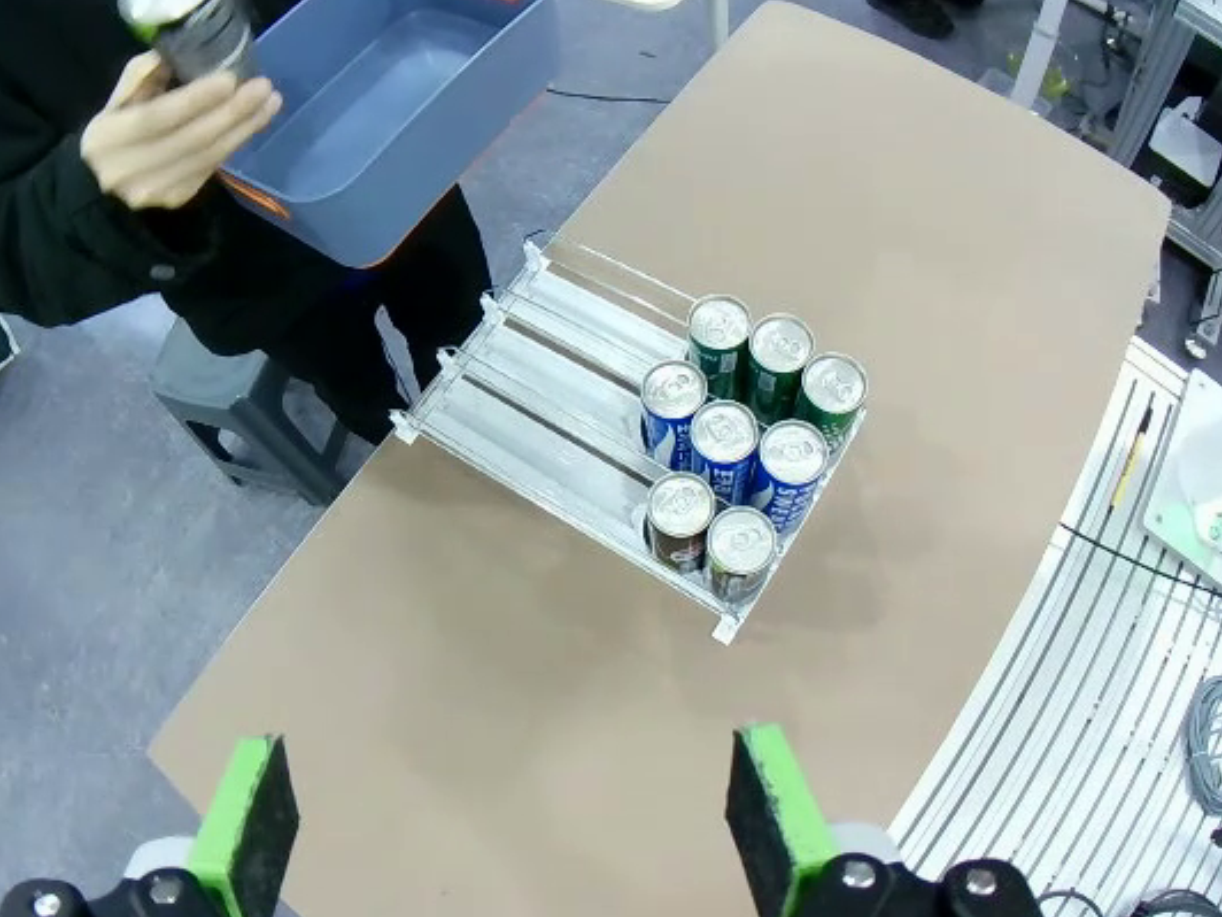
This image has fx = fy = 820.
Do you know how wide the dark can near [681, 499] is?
4.5 cm.
